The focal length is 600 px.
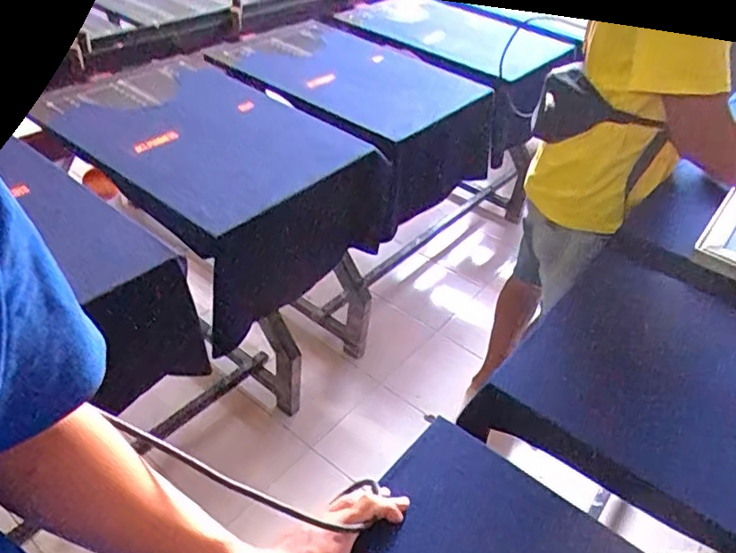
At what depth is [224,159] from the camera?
1253 mm

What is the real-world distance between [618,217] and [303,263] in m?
0.625

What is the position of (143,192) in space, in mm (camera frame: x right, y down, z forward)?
(-413, -154, 1109)

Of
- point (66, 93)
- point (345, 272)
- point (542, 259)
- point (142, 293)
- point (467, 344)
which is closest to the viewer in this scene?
point (142, 293)

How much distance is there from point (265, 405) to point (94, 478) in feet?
4.733

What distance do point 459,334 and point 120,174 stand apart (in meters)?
1.399

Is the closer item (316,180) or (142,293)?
(142,293)

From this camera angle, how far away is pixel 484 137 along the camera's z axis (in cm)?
161.4

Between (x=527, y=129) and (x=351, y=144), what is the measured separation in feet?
1.502

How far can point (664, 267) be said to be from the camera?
3.412 ft

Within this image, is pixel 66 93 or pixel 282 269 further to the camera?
pixel 66 93

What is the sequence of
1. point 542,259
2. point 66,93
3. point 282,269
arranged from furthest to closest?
point 542,259, point 66,93, point 282,269

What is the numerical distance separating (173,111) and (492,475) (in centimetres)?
110.3

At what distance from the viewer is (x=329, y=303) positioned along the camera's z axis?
2.193 metres

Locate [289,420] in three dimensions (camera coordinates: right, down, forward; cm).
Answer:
(-24.1, 44.1, 184.7)

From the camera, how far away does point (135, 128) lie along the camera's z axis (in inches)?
51.46

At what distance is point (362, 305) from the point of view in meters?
1.930

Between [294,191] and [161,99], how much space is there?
476mm

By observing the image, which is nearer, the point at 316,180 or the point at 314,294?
the point at 316,180

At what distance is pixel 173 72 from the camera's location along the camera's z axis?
147.3 cm

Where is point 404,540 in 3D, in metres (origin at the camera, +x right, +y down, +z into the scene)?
(0.037, 0.268, 0.613)

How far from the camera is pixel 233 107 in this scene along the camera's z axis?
4.466ft

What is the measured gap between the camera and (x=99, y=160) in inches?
46.32
